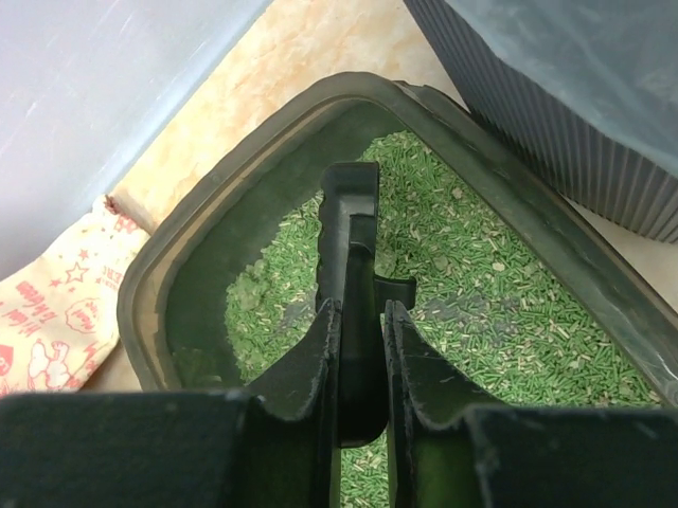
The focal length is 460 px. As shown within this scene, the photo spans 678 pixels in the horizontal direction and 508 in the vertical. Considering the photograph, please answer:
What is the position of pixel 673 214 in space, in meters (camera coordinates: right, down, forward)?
(0.153, -0.018, 0.198)

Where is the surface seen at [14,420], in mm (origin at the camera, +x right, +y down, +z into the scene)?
(-24, 12, 35)

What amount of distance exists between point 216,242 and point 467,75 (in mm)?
202

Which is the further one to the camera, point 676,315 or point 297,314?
point 297,314

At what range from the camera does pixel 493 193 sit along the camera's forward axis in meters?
0.204

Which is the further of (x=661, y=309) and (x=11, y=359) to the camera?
(x=11, y=359)

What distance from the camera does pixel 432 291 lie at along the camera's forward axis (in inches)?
11.83

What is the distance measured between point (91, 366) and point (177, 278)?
0.158m

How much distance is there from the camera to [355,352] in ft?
0.396

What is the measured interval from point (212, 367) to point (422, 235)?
0.589 feet

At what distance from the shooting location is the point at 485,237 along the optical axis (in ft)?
0.933

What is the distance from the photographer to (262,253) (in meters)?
0.362

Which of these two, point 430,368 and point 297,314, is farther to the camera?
point 297,314

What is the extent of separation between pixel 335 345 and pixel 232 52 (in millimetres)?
411

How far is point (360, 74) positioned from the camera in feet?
0.764

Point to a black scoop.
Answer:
[350,228]

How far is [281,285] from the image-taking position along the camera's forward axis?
1.159ft

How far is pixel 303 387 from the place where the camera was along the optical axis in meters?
0.084
